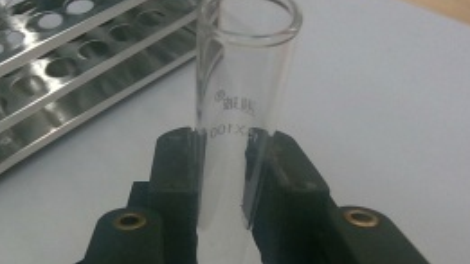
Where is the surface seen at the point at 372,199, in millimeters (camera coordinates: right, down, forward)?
(75, 38, 224)

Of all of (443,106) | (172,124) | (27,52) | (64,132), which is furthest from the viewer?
(443,106)

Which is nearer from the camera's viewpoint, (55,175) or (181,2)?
(55,175)

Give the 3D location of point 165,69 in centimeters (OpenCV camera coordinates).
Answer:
(-5.0, -4.4, 27.9)

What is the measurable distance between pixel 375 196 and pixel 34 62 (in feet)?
0.685

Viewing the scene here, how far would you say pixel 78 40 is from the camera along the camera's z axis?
236 mm

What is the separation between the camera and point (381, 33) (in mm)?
333

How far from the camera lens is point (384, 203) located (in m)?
0.222

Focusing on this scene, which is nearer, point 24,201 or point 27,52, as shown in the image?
point 27,52

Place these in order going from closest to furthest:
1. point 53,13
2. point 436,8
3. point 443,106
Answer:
1. point 53,13
2. point 443,106
3. point 436,8

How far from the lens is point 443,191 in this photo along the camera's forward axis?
0.230 metres

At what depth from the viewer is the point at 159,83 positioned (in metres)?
0.284

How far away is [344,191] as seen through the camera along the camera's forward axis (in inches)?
8.94

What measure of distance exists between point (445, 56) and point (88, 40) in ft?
0.843

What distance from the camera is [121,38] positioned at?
0.246 metres

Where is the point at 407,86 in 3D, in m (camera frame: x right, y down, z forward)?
(0.119, -0.031, 0.290)

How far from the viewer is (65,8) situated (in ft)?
0.698

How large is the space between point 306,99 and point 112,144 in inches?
5.29

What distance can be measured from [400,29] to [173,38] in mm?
184

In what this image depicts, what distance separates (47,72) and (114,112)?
0.055 metres

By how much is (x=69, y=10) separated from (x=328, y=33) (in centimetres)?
20.4

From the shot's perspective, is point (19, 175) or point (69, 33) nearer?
point (69, 33)

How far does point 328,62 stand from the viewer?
1.005 feet
